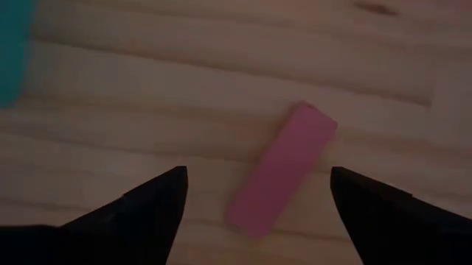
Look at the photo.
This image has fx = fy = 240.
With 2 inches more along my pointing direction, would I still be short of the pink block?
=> No
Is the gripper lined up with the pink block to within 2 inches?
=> Yes
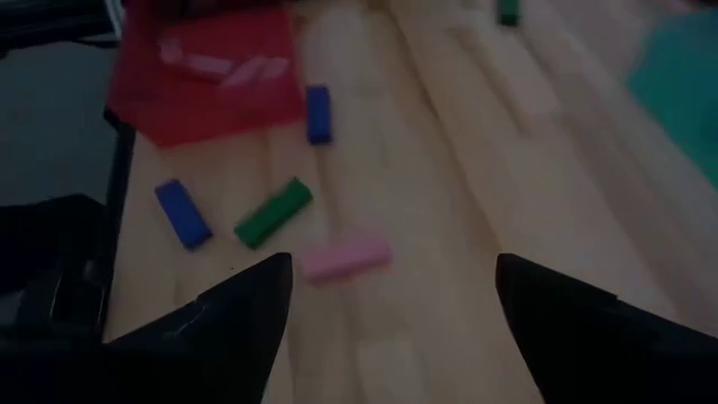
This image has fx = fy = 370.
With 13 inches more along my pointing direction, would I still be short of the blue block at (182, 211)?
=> No
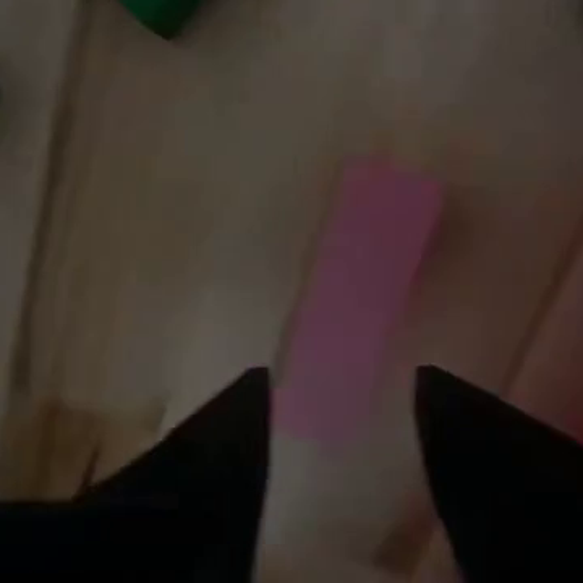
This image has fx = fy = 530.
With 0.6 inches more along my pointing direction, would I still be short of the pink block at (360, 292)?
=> Yes
